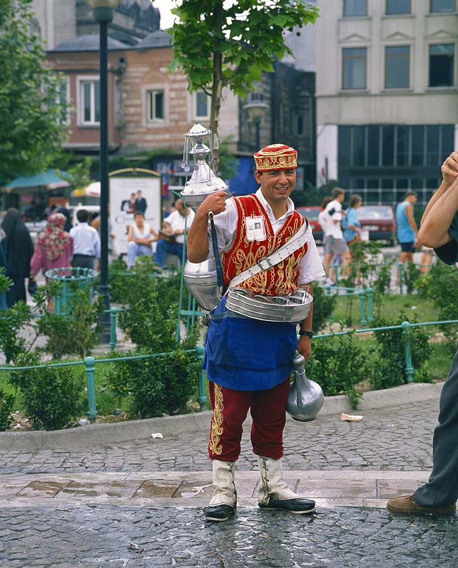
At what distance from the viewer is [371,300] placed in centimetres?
1137

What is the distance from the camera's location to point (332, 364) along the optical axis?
736 centimetres

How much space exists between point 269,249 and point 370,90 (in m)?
38.5

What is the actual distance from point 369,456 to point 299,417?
4.75 feet

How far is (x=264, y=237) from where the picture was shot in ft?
14.4

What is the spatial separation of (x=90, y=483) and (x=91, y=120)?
3548 centimetres

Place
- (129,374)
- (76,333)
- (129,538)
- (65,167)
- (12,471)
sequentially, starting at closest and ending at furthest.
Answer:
(129,538) → (12,471) → (129,374) → (76,333) → (65,167)

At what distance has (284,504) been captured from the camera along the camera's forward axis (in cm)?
450

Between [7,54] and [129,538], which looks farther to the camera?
[7,54]

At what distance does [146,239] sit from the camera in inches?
622

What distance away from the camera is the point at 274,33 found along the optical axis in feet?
27.6

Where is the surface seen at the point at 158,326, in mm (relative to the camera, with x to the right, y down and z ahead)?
(-618, 373, 7039)

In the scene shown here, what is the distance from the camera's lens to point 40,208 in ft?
118

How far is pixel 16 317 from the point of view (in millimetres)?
7836

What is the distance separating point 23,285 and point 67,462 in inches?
265

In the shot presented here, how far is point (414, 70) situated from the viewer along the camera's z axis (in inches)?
1592

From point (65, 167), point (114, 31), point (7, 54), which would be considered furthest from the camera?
point (114, 31)

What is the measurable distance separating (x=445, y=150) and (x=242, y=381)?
3872cm

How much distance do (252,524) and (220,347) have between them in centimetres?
96

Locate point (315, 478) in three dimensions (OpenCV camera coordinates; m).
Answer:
(0.55, 1.25, 5.18)

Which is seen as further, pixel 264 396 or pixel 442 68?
pixel 442 68

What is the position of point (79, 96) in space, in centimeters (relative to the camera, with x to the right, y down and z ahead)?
(-717, -895, 3866)

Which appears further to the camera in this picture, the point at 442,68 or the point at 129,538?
the point at 442,68
